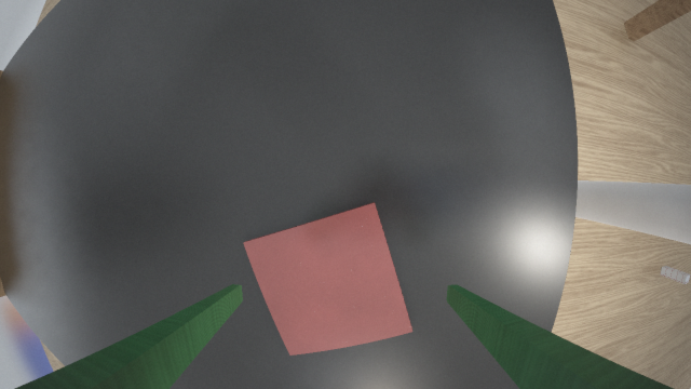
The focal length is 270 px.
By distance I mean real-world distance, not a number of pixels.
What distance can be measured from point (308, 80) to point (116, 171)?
0.237 m

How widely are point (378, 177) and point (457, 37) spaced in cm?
13.1

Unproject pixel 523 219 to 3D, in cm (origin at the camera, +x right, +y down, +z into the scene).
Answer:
(13.9, 2.0, 18.0)

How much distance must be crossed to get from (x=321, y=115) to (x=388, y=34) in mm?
84

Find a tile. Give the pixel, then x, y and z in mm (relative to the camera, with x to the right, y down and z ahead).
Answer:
[330,282], at (-11, 66, 195)

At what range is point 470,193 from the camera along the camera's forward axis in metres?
0.185

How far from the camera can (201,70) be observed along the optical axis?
205 mm

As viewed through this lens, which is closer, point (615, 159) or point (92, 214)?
point (92, 214)

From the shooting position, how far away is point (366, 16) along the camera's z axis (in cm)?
18.5

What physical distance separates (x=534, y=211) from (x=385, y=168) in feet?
0.414

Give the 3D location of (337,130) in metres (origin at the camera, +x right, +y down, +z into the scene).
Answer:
(-0.006, -0.047, 0.194)

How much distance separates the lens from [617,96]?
78.7 centimetres

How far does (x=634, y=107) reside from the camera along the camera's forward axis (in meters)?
0.770

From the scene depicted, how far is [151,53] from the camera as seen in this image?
0.212 meters

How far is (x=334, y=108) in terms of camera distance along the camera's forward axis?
19.3cm

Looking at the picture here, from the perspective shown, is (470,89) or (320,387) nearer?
(470,89)

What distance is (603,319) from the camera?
85.2 centimetres

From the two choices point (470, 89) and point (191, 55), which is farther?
point (191, 55)
